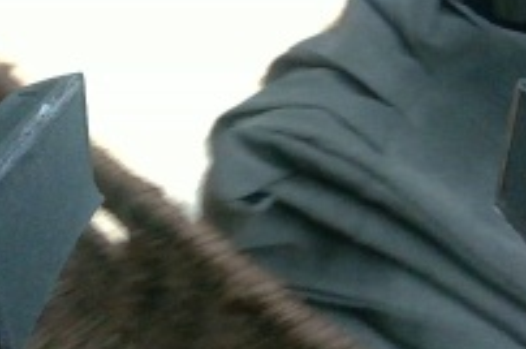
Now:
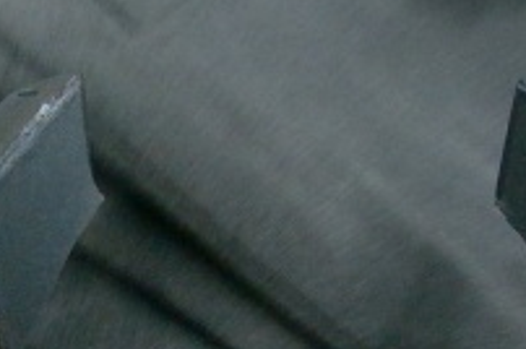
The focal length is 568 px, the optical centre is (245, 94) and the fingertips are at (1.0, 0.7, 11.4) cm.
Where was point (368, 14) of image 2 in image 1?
[480, 131]
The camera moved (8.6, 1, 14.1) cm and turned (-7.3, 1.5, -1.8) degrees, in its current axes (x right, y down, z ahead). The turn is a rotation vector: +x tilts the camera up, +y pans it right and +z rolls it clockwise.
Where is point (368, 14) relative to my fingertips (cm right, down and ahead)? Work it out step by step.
Match in image 1: (480, 131)
Lens distortion: small
With the camera's turn undone = (480, 131) rotated by (7.3, -1.5, 1.8) degrees = (462, 66)
Parallax in x = 462 - 368 = 94 px
Pixels from centre = 462 - 245 = 217 px
Depth = (focal length * move right - pixels from centre * move ahead) / parallax = (568 * 8.6 - 217 * 14.1) / 94 = (4884.8 - 3059.7) / 94 = 1825.1 / 94 = 19.4 cm
Right of the camera = (x - centre x) * depth / focal length = (368 - 245) * 19.4 / 568 = 4.2 cm
Down from the camera = (y - centre y) * depth / focal length = (14 - 94) * 19.4 / 568 = -2.7 cm
From the fingertips = (right, down, depth) - fingertips = (4.2, -2.7, 19.4) - (1.0, 0.7, 11.4) = (3.2, -3.4, 8.0) cm
Between the fingers? no
